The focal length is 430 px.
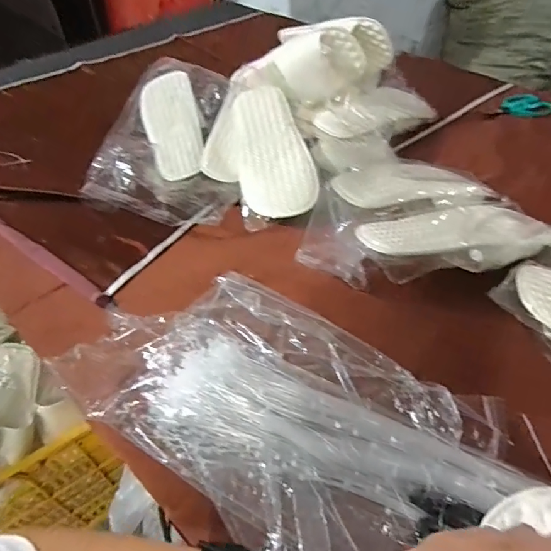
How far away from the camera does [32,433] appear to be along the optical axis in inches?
32.78

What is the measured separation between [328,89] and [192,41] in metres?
0.59

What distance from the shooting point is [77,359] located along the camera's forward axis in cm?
40.4

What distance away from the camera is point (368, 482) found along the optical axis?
0.36 m

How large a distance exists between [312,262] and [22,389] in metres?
0.65

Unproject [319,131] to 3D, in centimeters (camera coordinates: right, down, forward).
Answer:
(7.1, -23.1, 70.0)

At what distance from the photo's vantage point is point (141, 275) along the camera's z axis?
22.01 inches

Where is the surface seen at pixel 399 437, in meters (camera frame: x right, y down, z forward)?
(0.111, 0.144, 0.387)

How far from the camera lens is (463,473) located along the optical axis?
1.190 ft

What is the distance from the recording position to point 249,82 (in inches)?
30.50

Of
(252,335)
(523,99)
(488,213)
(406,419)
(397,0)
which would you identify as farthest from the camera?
(397,0)

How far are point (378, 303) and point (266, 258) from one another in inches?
6.23

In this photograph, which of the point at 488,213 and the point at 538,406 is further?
the point at 488,213

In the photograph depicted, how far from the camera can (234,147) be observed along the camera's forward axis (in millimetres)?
681

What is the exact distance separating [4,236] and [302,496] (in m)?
0.54

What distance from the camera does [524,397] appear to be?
1.486 ft

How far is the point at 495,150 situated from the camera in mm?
765

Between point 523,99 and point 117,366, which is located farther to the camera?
point 523,99

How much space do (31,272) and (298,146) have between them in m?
0.41

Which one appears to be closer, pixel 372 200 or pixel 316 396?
pixel 316 396

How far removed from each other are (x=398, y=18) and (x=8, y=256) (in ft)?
7.30

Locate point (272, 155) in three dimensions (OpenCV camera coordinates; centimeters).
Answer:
(-0.4, -18.2, 65.6)

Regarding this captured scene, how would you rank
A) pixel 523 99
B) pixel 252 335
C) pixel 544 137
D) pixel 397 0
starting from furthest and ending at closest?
1. pixel 397 0
2. pixel 523 99
3. pixel 544 137
4. pixel 252 335
